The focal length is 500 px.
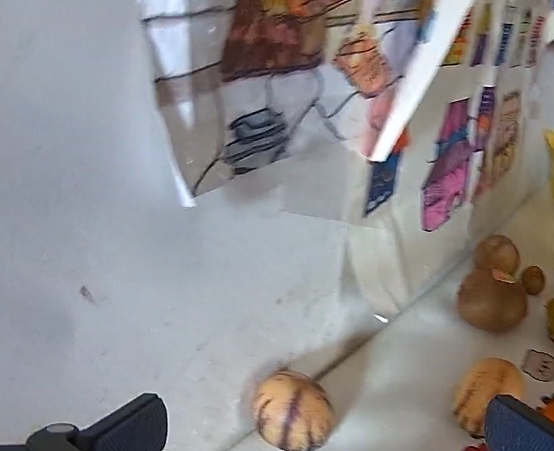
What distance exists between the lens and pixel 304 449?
28.1 centimetres

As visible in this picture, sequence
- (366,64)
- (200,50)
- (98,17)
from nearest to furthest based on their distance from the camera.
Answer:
(98,17) → (200,50) → (366,64)

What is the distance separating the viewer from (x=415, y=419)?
316 millimetres

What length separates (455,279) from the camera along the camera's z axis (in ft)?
1.533

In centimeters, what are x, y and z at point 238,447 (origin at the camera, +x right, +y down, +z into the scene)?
(-2.6, 13.9, 29.3)

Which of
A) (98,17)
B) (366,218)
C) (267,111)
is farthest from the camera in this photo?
(366,218)

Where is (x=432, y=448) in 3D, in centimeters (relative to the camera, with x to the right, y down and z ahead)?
(10.1, 14.6, 29.3)

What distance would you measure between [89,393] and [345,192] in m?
0.188

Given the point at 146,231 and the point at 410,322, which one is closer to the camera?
the point at 146,231

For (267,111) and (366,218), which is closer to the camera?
(267,111)

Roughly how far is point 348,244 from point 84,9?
0.738 feet

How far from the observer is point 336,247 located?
0.319 meters

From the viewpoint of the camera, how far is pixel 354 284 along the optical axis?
13.77 inches

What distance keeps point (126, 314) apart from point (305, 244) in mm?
120

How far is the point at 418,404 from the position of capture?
0.328 metres

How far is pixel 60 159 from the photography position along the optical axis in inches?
6.48

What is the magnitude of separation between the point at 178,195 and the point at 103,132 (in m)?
0.048

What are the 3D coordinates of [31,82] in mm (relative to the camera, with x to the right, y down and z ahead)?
(-82, -49, 146)

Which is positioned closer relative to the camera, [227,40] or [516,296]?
[227,40]

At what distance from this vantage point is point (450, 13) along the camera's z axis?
0.822 feet

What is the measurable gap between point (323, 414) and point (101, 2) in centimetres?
24.4

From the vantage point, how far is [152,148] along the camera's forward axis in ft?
0.632

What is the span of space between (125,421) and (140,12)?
0.137 metres
